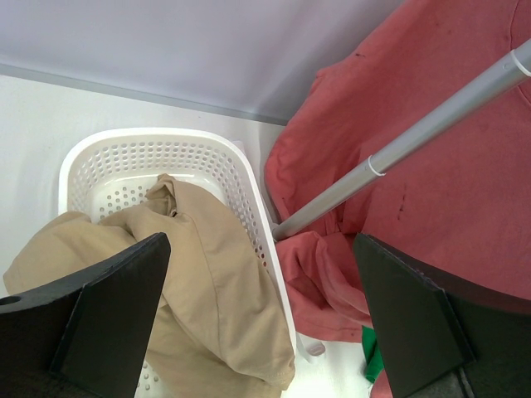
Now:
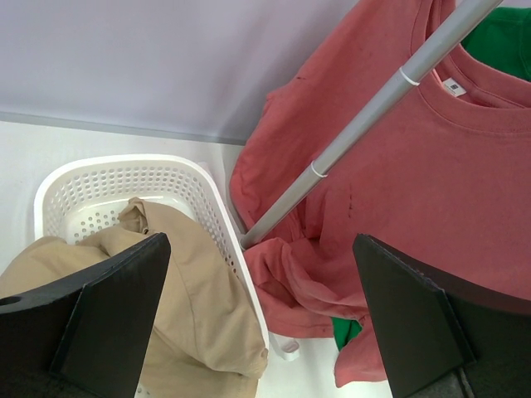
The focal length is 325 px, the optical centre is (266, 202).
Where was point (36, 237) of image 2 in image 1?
[59, 211]
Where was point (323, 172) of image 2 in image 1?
[381, 171]
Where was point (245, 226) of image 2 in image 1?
[278, 214]
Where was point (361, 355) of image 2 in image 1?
hidden
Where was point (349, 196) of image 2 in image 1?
[402, 197]
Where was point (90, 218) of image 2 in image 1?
[116, 192]
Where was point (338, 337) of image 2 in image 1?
[365, 344]
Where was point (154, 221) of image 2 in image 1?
[183, 203]
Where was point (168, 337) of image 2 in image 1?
[190, 329]
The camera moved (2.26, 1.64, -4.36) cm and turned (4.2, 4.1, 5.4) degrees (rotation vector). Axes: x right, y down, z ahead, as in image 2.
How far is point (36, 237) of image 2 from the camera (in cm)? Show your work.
Match in image 1: (59, 211)
Lens distortion: small
With the camera's turn undone = (59, 211) rotated by (-4.2, -4.1, -5.4) degrees = (26, 258)
Parallax in y = 258 - 237 = 21 px
Pixels from centre = 258 - 202 = 56 px
Depth = (focal length · move down - pixels from centre · move ahead) / parallax = (325 · 1.64 - 56 · (-4.36)) / 21 = (533 - (-244.16)) / 21 = 777.16 / 21 = 37.0 cm
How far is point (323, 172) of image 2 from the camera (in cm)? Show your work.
Match in image 1: (381, 171)
Lens distortion: small
With the camera's turn undone = (381, 171) rotated by (-4.2, -4.1, -5.4) degrees = (353, 186)
Parallax in x = 353 - 323 = 30 px
Pixels from centre = 353 - 266 = 87 px
Depth = (focal length · move right - pixels from centre · move ahead) / parallax = (325 · 2.26 - 87 · (-4.36)) / 30 = (734.5 - (-379.32)) / 30 = 1113.82 / 30 = 37.1 cm
